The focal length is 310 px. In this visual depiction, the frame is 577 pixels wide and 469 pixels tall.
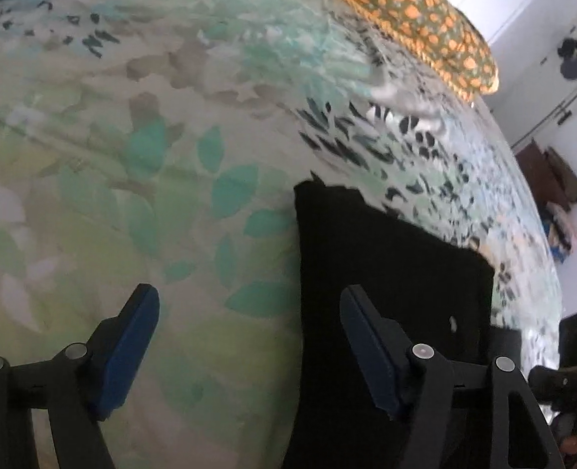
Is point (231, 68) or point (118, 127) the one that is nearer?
point (118, 127)

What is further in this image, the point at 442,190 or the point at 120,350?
the point at 442,190

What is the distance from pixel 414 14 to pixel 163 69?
3.180ft

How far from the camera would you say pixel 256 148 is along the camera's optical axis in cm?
28.2

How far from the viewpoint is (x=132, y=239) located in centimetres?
17.9

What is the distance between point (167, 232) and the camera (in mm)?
195

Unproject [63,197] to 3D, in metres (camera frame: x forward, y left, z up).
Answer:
(0.162, 0.147, 0.022)

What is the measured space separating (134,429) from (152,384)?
1.16 inches

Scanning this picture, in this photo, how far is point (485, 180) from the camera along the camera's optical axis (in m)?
0.64

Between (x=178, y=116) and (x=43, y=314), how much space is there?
0.20 m

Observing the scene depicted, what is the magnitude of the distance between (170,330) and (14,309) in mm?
96

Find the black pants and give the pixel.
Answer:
(392,286)

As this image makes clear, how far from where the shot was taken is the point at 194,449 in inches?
5.42

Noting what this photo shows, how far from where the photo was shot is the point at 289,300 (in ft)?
0.72

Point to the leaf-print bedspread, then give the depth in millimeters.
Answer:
[78, 176], 174 millimeters

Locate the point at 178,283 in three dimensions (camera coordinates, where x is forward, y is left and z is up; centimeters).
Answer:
(18.3, 6.8, -3.2)

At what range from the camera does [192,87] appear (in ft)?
0.92

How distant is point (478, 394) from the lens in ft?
0.22

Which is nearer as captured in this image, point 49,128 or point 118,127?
point 49,128
